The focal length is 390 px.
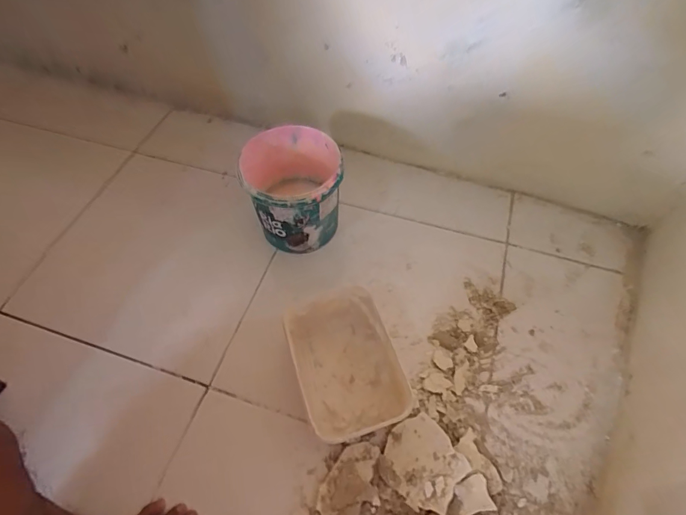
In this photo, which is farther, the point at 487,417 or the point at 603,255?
the point at 603,255

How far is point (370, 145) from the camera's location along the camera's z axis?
0.83 meters

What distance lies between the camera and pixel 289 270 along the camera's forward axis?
2.288 ft

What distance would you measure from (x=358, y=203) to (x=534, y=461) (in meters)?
0.52

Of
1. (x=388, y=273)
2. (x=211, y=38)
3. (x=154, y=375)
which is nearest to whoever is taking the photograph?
(x=154, y=375)

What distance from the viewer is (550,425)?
0.55 metres

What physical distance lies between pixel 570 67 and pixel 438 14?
20.6 centimetres

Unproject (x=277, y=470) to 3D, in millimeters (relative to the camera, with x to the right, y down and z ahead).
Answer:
(-91, 293, 529)

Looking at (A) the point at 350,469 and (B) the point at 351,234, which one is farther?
(B) the point at 351,234

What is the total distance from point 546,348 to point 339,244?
1.265 feet

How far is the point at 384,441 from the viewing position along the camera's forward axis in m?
0.54

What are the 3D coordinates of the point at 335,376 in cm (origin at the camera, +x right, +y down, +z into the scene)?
(-1.1, 18.1, 58.8)

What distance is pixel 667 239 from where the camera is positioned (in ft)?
2.16

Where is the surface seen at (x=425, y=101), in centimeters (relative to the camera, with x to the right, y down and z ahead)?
(14.8, -28.1, 69.3)

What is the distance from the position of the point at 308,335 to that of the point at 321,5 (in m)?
0.54

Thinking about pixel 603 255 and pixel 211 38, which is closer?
pixel 603 255

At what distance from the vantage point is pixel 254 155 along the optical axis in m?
0.66

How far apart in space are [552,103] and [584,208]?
24.4cm

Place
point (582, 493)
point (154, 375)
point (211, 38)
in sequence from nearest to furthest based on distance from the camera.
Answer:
point (582, 493) → point (154, 375) → point (211, 38)

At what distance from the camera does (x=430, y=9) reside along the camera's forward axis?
0.57 meters

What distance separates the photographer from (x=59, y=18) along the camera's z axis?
0.94 m

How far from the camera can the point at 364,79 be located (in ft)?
2.29

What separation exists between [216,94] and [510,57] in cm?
72.4
